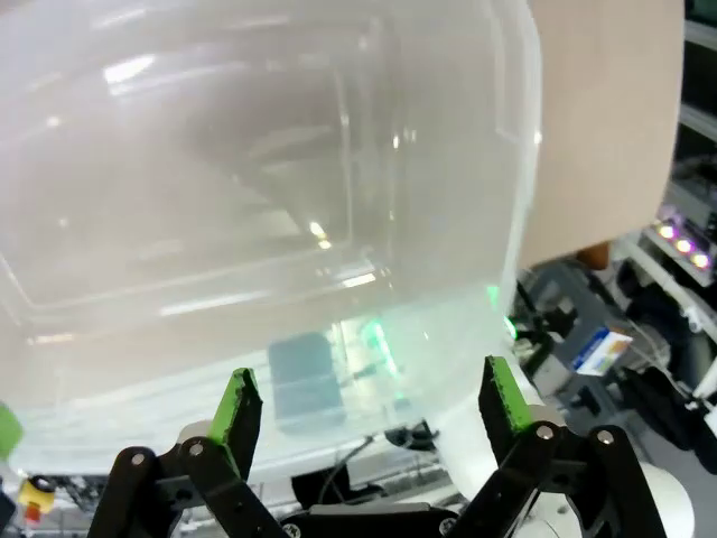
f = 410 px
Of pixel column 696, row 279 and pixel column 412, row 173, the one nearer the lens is pixel column 412, row 173.
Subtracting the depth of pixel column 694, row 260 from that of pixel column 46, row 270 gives -1.268 m.
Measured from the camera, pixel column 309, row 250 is 0.244 m away.
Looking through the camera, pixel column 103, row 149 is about 0.175 m away.
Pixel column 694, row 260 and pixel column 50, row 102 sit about 2.200 m from each other.
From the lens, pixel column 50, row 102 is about 0.150 m away.
